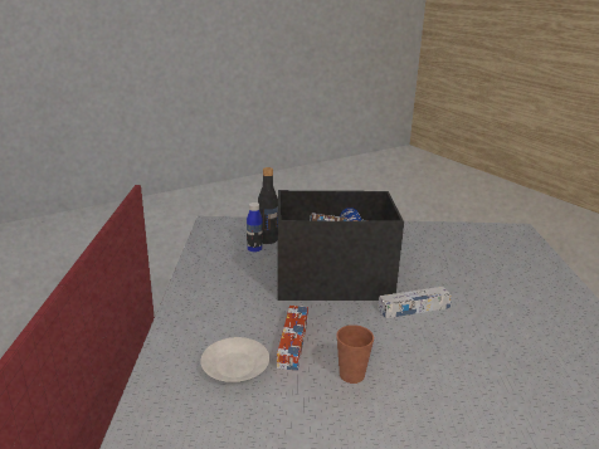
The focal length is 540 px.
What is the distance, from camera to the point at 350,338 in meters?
1.12

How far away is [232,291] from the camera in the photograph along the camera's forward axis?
1404 millimetres

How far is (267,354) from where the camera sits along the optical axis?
45.16 inches

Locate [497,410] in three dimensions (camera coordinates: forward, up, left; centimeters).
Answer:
(104.5, -35.8, -38.0)

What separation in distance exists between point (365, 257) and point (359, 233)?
6.8 cm

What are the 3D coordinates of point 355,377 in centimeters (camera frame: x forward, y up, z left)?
(109.4, -30.9, -11.3)

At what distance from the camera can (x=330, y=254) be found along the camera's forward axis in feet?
4.33

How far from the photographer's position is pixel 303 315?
49.19 inches

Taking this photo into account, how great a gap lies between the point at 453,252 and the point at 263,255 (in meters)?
0.57

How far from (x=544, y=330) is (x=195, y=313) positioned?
0.83 meters

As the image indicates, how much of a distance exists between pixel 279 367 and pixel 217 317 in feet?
0.78

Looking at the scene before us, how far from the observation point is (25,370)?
1.05 m

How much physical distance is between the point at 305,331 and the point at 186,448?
1.282 feet

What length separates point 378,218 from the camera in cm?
149.8

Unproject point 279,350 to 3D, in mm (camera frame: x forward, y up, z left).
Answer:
(1133, -263, 40)

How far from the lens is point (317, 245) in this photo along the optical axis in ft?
4.29

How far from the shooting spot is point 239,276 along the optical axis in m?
1.47

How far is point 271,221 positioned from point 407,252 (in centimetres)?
41.7
